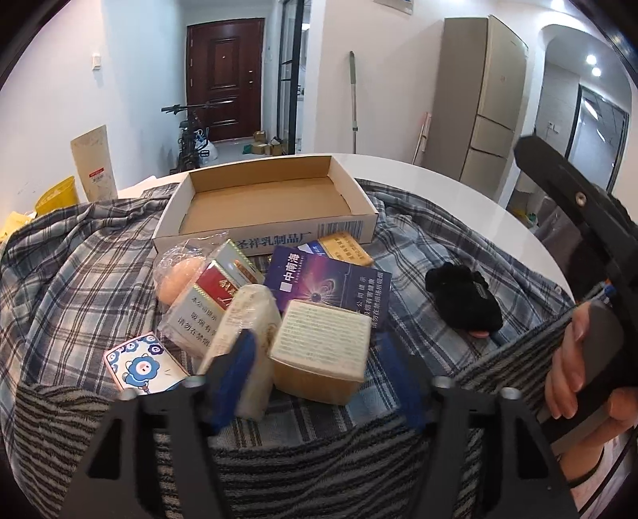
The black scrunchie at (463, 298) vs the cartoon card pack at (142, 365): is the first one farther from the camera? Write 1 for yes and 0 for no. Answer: 1
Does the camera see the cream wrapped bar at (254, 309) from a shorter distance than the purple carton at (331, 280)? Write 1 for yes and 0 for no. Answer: 1
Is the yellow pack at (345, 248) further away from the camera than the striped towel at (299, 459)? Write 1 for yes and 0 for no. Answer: 1
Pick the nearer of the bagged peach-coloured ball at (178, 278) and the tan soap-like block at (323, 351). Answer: tan soap-like block
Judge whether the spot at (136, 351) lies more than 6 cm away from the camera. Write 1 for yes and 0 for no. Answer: 1
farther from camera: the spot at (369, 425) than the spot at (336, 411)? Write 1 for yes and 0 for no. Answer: 0
